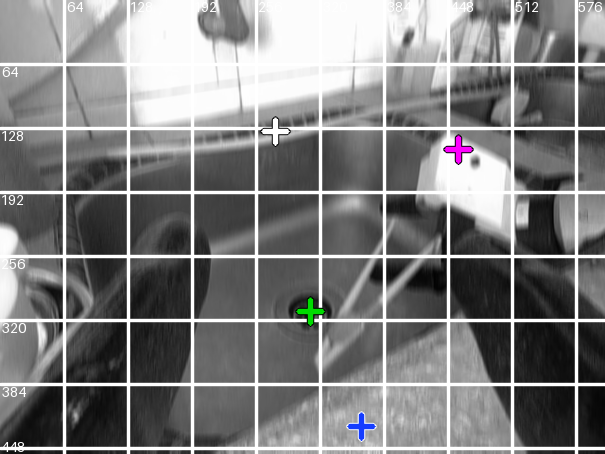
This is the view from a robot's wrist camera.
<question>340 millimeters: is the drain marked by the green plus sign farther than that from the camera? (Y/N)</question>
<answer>Y</answer>
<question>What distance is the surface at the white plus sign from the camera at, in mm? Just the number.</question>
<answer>478</answer>
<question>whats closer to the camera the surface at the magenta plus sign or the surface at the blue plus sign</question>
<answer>surface at the blue plus sign</answer>
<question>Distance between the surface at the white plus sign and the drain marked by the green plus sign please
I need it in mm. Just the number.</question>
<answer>224</answer>
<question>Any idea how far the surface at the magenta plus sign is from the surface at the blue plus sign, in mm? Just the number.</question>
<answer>164</answer>
